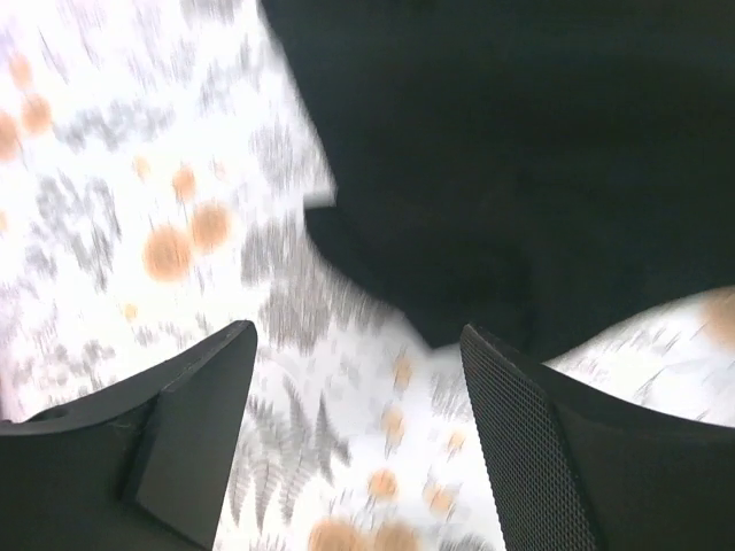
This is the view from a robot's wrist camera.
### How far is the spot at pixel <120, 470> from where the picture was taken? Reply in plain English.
That's 6.9 centimetres.

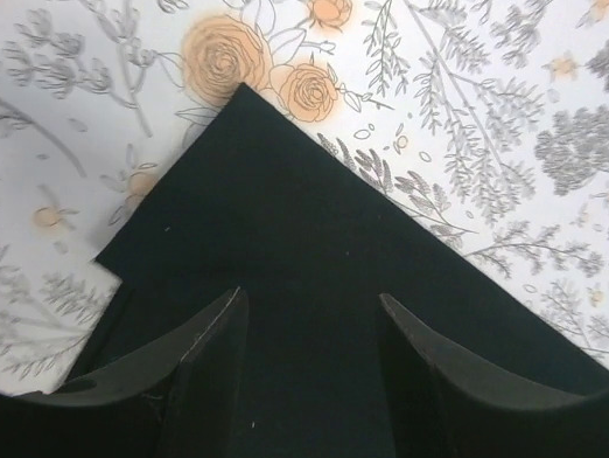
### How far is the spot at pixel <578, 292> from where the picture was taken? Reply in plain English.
That's 30.5 centimetres.

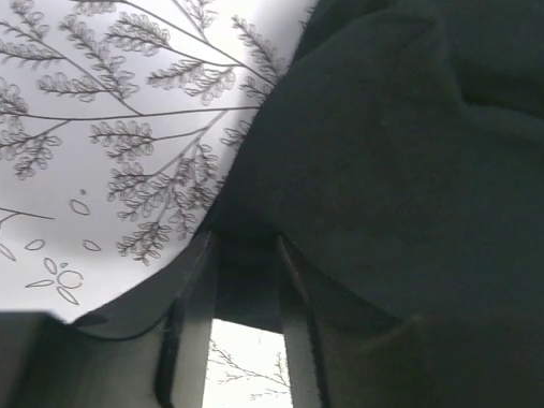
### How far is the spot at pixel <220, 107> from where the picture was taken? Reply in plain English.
That's 13.2 centimetres.

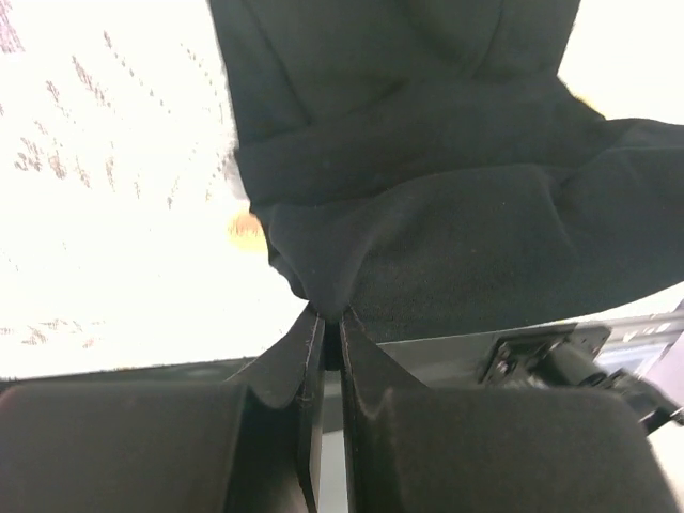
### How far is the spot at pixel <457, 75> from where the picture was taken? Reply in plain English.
That's 27.2 centimetres.

